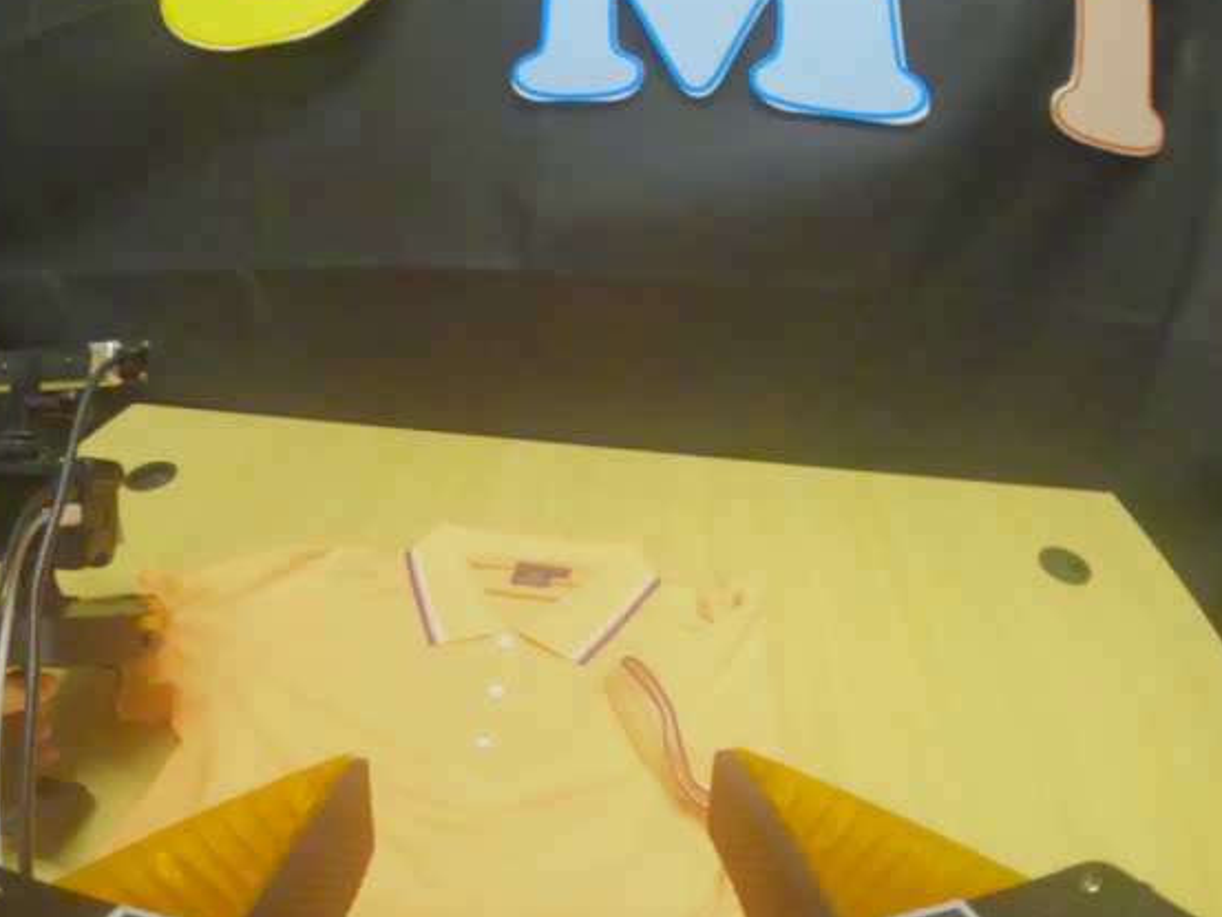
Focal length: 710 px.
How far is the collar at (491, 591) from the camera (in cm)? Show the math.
Physical span ≈ 16.1 cm
Endpoints: (408, 581), (636, 609)
Span in the image = √((636 − 408)² + (609 − 581)²) = 230 px
Depth = focal length × physical span ÷ span in the image = 710 × 16.1 ÷ 230 = 49.7 cm
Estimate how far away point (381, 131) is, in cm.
56.8
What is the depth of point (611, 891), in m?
0.29
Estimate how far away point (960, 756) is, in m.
0.35
